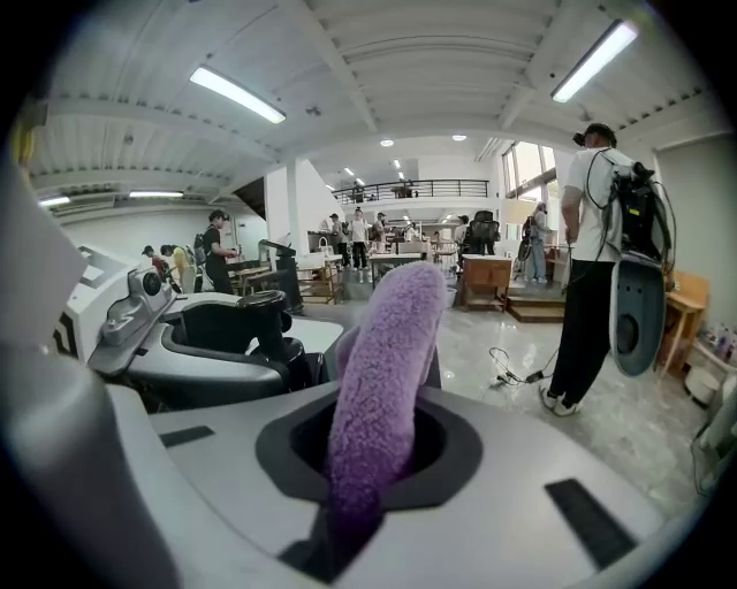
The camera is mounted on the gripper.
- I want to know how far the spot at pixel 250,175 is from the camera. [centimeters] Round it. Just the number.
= 291
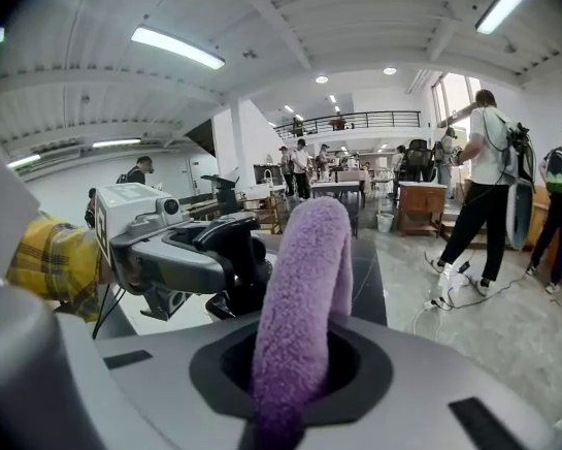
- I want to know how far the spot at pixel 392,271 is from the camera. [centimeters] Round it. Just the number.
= 131
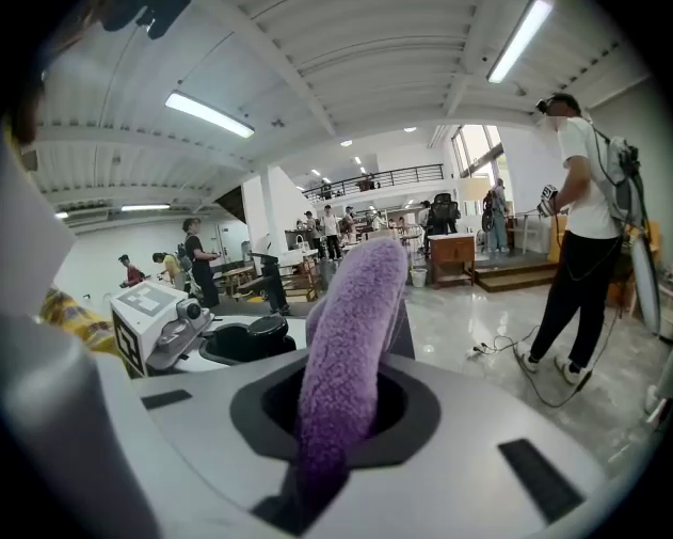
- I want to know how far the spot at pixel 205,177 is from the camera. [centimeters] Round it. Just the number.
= 283
